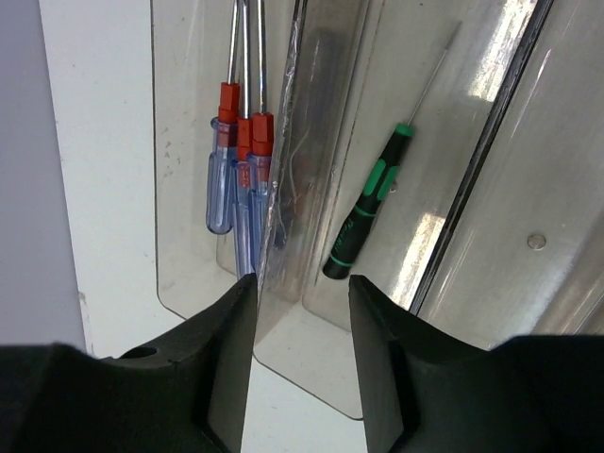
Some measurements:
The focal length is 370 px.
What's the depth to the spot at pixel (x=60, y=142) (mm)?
About 345 mm from the camera.

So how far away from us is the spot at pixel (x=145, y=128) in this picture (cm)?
About 28.7 cm.

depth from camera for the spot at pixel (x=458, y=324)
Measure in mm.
Roughly 216 mm.

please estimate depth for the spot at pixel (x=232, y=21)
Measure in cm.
Estimated at 21.0 cm.

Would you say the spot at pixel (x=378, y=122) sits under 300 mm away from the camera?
Yes

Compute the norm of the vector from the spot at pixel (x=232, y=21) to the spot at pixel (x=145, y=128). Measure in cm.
approx 12.0 cm

